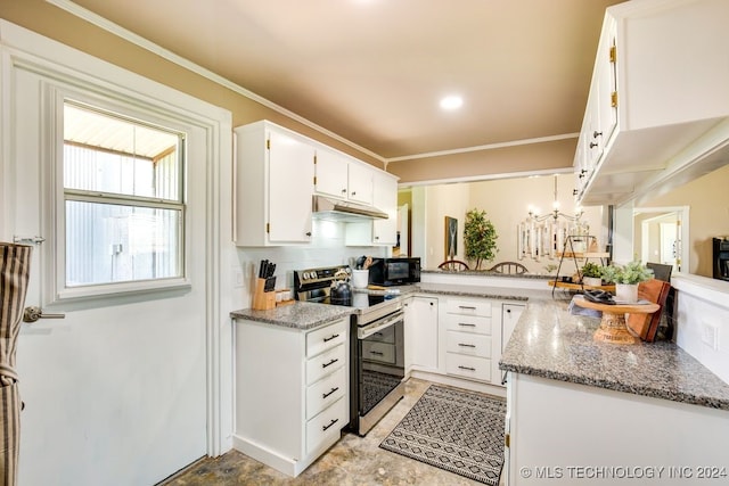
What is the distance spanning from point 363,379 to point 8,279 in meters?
1.95

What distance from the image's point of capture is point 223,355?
2160 mm

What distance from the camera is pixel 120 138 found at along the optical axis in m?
1.77

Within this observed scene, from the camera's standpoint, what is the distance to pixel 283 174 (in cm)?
226

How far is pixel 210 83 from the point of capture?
6.97ft

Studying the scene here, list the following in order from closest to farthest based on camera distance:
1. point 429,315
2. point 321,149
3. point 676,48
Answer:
point 676,48
point 321,149
point 429,315

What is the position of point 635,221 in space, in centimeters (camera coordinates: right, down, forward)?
(213, -17, 265)

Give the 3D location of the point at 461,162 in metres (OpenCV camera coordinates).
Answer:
(1.07, -0.89, 3.71)

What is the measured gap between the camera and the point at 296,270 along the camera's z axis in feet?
9.04

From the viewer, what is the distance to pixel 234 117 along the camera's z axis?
2.27m

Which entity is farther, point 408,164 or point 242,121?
point 408,164

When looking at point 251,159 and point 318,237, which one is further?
point 318,237

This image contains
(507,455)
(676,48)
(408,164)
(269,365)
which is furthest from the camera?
(408,164)

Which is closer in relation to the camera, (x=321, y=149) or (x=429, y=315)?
(x=321, y=149)

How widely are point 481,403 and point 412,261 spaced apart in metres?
1.53

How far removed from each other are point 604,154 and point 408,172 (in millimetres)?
2703

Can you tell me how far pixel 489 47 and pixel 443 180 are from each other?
6.69 ft

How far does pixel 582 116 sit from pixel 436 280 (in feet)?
6.86

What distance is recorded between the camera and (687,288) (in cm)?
139

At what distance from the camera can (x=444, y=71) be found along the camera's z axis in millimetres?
2059

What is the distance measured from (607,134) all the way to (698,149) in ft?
0.92

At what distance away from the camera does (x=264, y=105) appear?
250cm

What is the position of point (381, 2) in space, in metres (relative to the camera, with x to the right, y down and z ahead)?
(0.07, -1.05, 1.47)
